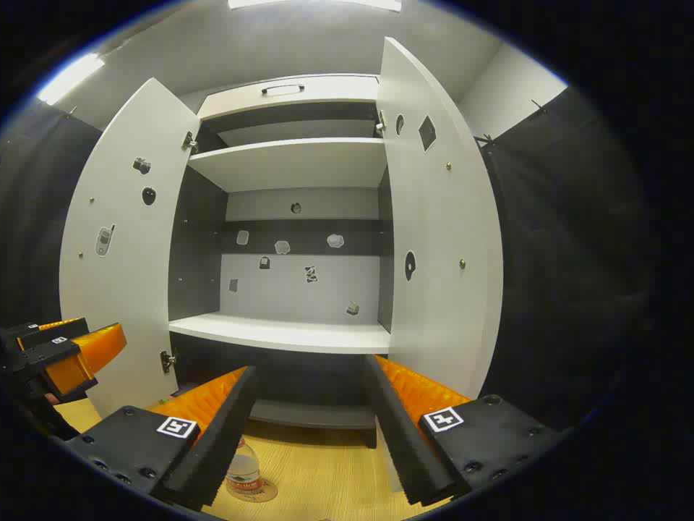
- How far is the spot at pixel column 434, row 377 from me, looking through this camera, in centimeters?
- The spot at pixel column 434, row 377 sits about 19 centimetres away.
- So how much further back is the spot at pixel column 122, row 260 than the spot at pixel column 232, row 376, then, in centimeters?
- About 15 centimetres further away.
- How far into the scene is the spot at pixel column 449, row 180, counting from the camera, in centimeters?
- Looks like 19 centimetres.
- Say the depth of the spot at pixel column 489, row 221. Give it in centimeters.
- I'd estimate 14 centimetres.
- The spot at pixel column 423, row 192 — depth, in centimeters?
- Looks like 26 centimetres.
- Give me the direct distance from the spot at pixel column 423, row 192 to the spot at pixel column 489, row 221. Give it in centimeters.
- roughly 14 centimetres
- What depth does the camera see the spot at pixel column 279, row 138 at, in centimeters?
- It's 59 centimetres away.
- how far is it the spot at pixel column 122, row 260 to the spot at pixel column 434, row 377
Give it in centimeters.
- The distance is about 50 centimetres.
